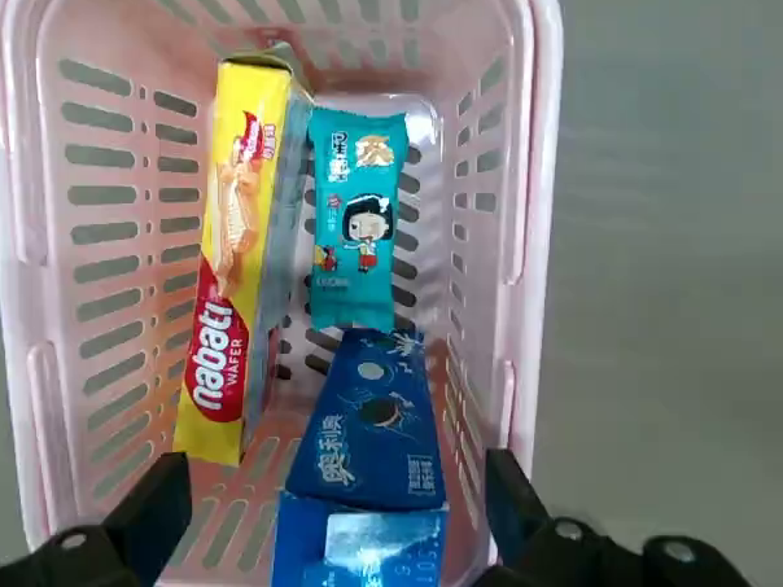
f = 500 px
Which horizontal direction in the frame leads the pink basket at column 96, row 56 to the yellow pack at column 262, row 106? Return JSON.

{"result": "right"}

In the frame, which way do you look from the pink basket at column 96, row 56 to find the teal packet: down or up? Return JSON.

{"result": "down"}

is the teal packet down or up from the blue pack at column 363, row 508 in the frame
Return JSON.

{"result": "up"}

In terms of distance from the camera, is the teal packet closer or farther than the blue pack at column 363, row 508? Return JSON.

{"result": "farther"}

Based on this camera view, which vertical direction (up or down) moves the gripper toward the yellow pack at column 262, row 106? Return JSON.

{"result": "up"}

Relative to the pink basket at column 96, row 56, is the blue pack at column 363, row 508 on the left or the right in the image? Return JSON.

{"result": "right"}

